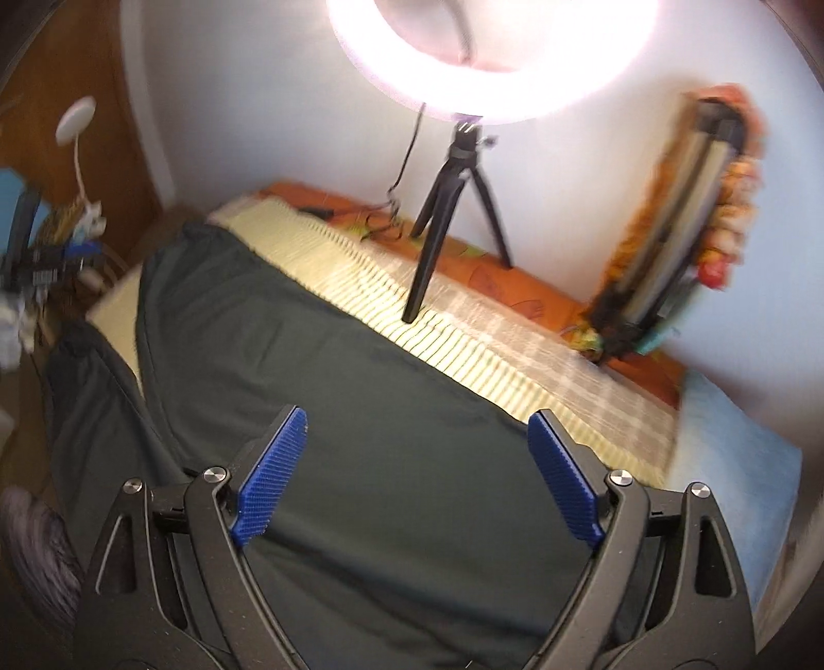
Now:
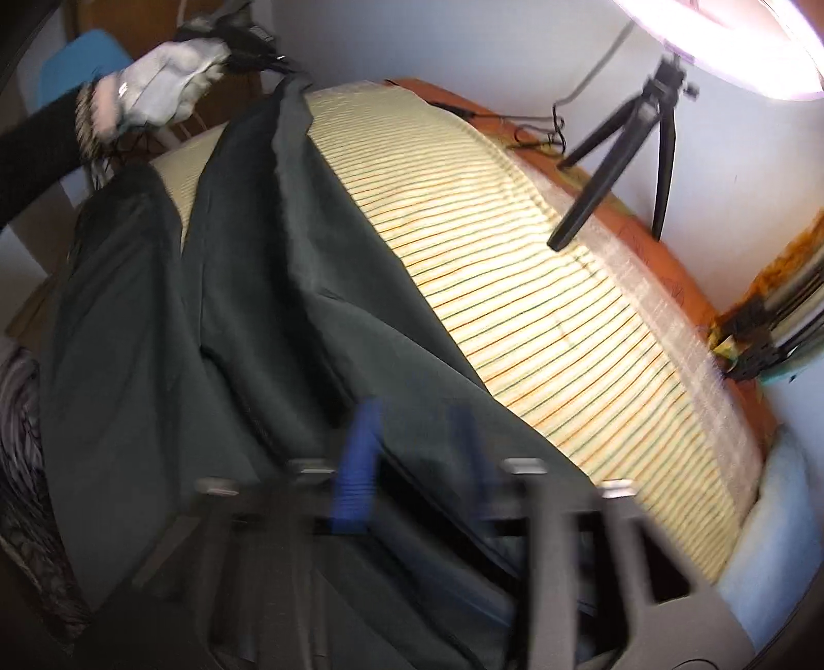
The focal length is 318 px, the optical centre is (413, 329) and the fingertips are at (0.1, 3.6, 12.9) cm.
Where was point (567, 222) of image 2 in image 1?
[412, 295]
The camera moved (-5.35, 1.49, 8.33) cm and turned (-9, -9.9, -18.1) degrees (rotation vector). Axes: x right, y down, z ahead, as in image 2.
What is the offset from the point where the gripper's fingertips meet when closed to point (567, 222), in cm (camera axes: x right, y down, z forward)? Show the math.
In image 1: (412, 295)
Lens distortion: too large to triangulate
Depth by eye: about 21.8 cm
Right of the camera: about 12.1 cm
Down from the camera: about -8.4 cm
Offset = (right, down, depth) - fingertips = (12.1, -8.4, 21.8) - (0.1, 3.6, 12.9) = (12.0, -12.0, 8.9) cm
Would the fingertips close on that exact spot? no
